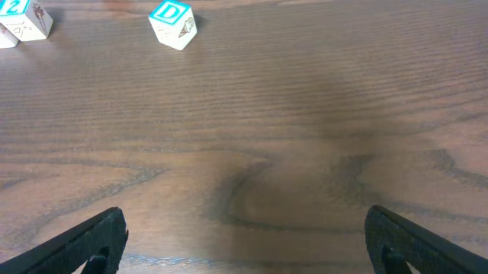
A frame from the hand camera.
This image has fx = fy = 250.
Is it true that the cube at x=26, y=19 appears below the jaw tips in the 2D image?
Nope
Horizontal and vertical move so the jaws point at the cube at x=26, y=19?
0.215m to the left, 0.075m up
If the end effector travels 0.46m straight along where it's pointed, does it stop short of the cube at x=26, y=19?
Nope
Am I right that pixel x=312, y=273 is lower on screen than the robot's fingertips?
Yep
